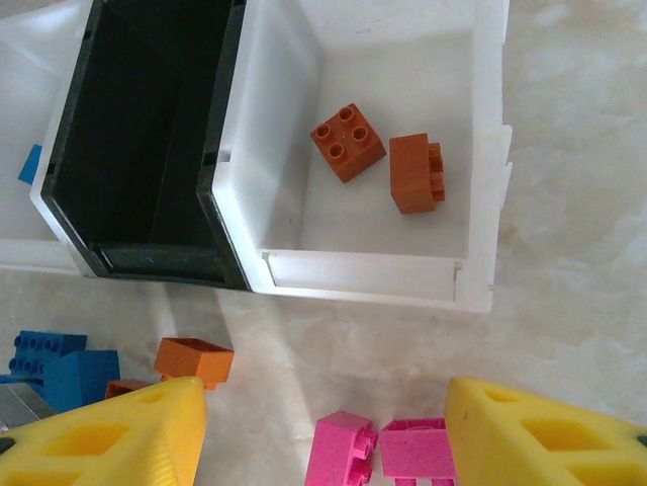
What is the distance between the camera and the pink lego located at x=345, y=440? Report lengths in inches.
7.1

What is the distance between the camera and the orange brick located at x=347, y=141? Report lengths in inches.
8.9

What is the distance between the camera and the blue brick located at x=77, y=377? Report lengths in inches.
9.8

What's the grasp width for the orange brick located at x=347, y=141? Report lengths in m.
0.031

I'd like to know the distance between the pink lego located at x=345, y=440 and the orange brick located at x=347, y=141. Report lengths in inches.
6.1

